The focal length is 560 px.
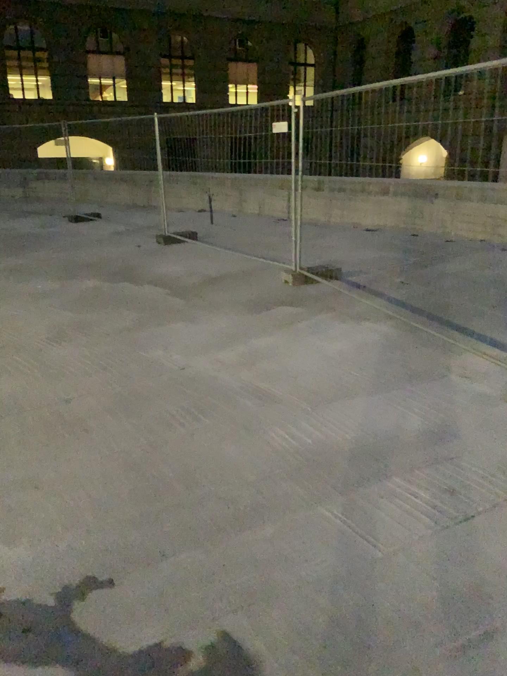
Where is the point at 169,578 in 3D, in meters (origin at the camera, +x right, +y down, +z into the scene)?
(-0.30, 0.90, 2.04)

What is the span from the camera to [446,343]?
4.45m

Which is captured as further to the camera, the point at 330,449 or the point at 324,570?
the point at 330,449

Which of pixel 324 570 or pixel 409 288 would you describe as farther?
pixel 409 288

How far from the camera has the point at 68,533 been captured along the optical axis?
228 centimetres

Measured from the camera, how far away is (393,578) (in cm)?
203

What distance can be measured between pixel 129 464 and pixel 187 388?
96 centimetres

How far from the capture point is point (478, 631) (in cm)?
181

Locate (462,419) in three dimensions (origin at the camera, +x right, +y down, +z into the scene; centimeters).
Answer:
(120, 51, 322)

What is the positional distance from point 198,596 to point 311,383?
6.50 ft

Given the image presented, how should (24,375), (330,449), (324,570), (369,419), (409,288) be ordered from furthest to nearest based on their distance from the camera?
(409,288) → (24,375) → (369,419) → (330,449) → (324,570)

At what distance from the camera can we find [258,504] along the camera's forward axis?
2.47m

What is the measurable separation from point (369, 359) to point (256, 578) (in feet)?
7.82

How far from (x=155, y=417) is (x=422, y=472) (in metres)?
1.52

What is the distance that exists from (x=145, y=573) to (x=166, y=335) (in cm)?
280

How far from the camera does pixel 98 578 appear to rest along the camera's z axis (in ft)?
6.68

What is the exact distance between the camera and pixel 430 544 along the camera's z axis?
221cm

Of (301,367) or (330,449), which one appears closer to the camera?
(330,449)

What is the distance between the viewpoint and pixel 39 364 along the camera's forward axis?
4098 mm

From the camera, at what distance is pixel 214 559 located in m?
2.13

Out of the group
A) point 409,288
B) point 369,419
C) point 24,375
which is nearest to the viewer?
point 369,419

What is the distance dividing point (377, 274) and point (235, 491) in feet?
9.45

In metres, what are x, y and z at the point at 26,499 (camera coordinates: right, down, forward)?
(-1.01, 0.75, 2.51)
